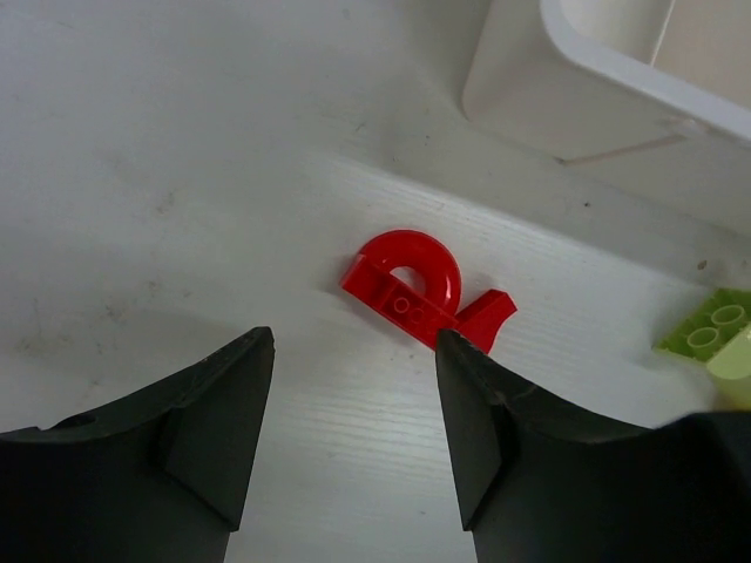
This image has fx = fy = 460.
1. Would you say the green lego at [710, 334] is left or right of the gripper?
right
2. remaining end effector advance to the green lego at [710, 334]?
roughly 1.2 inches
